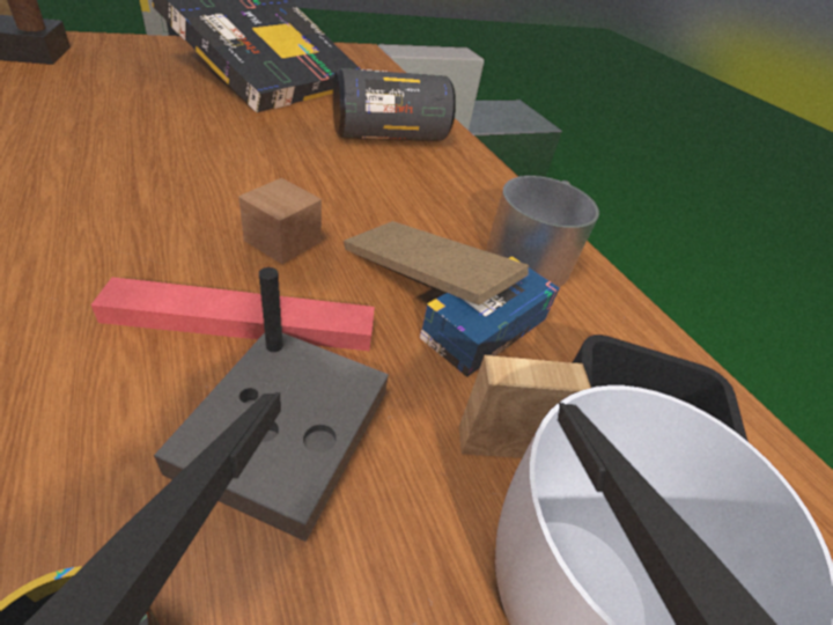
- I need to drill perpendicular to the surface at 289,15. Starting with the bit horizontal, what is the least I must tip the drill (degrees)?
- 71°.
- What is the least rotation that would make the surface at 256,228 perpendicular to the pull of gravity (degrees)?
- 90°.
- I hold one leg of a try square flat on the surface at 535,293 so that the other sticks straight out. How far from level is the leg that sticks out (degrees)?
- 90°.
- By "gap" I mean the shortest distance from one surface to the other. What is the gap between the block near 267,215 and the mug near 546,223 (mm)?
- 131 millimetres.
